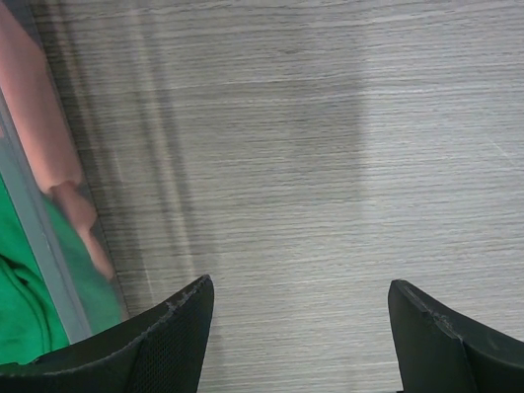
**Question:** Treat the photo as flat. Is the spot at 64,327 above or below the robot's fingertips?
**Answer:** below

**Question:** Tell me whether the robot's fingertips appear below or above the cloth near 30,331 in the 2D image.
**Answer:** above

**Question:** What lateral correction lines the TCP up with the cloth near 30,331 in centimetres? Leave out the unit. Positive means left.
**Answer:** 16.0

